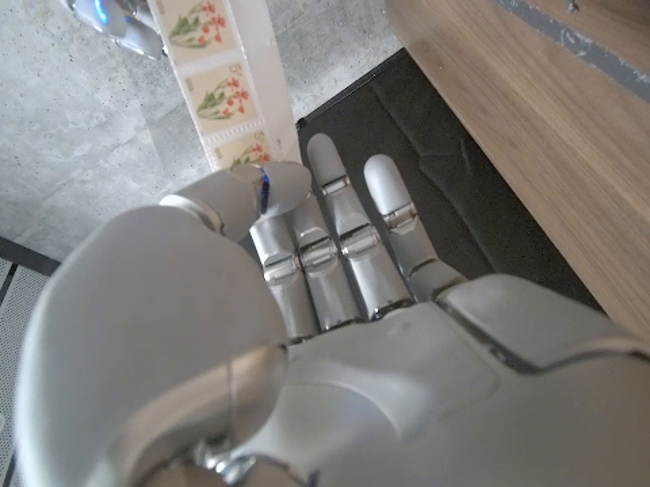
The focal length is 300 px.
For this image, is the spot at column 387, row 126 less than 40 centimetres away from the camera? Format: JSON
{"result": false}
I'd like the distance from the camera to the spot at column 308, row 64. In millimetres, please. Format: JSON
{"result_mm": 904}
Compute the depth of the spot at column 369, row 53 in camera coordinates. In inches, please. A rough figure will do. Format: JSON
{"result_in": 36}
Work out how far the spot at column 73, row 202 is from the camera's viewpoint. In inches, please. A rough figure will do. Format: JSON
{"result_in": 41}
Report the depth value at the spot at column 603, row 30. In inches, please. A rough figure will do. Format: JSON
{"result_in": 10}
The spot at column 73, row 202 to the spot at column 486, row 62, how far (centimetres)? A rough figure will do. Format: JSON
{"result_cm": 131}
